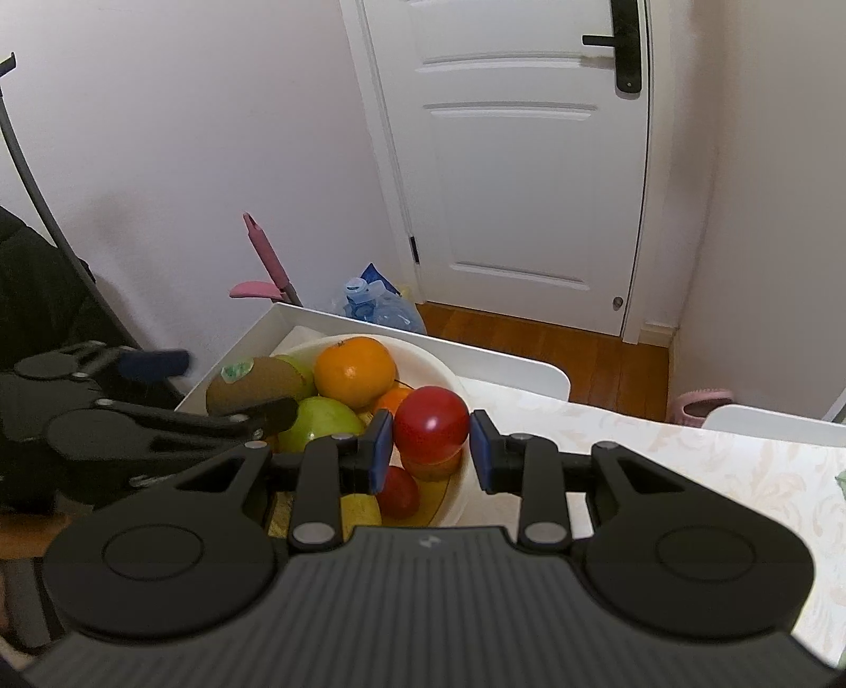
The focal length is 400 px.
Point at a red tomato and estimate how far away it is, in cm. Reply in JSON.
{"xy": [433, 419], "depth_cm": 13.4}
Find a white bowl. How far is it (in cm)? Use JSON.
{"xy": [418, 369], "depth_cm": 28.8}
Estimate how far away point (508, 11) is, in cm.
73.4
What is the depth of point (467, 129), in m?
1.02
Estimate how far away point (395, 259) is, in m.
1.44
